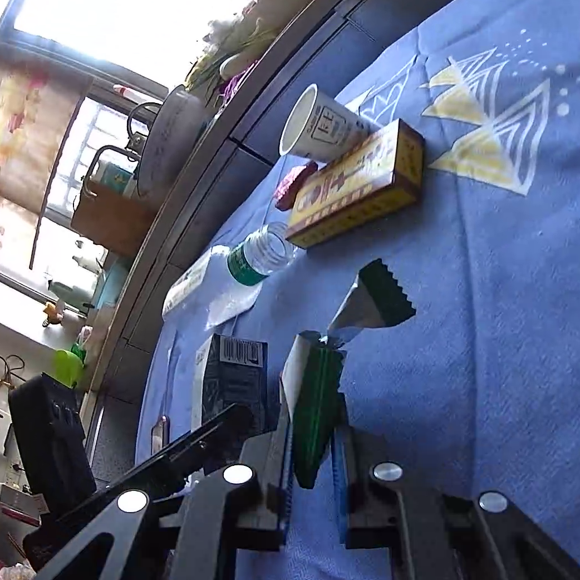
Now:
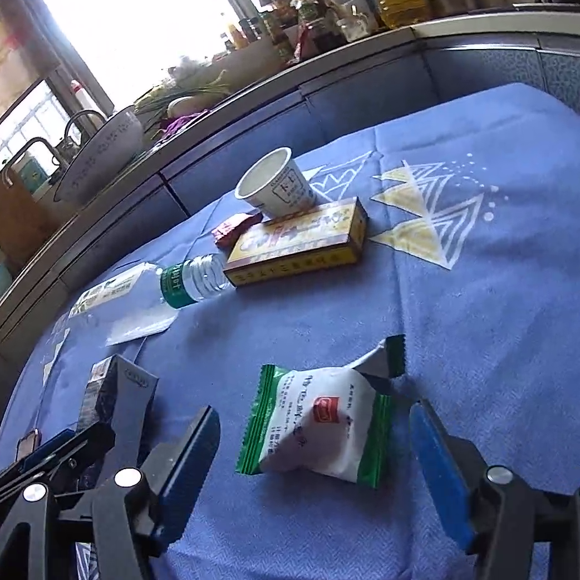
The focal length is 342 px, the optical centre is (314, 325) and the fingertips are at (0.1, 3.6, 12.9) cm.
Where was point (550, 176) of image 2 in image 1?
out of view
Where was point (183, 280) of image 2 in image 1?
[247, 259]
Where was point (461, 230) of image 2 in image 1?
[532, 135]
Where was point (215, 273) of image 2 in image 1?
[275, 244]
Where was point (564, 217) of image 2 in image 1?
out of view
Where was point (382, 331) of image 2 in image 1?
[448, 296]
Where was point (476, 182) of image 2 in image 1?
[536, 65]
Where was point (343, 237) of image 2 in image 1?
[388, 177]
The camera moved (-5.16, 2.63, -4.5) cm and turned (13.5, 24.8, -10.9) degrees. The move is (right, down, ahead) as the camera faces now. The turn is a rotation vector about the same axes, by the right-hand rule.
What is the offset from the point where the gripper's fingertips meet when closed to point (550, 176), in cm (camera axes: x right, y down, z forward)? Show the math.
Match in image 1: out of view, so can't triangulate
Depth: about 20.6 cm
Right of the camera: about 18.8 cm
Down from the camera: about -11.8 cm
From the fingertips = (right, down, depth) - fingertips = (18.8, -11.8, 20.6) - (0.1, 3.6, 12.9) = (18.7, -15.4, 7.7) cm
Between the fingers? no
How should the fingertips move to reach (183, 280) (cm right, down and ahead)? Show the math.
Match in image 1: (247, 259)
Lens distortion: small
Corrected for the turn = (247, 259) rotated by (-13.5, -24.8, 10.9) degrees = (81, 307)
Parallax in x = 81 - 183 = -102 px
Pixels from centre = 81 - 314 = -233 px
Depth = (focal length * move right - pixels from centre * move ahead) / parallax = (342 * (-5.16) - (-233) * (-4.5)) / (-102) = (-1764.72 - 1048.5) / (-102) = -2813.22 / (-102) = 27.6 cm
Right of the camera: about -11.1 cm
Down from the camera: about -3.8 cm
From the fingertips = (right, down, depth) - fingertips = (-11.1, -3.8, 27.6) - (0.1, 3.6, 12.9) = (-11.2, -7.4, 14.7) cm
Between the fingers? no
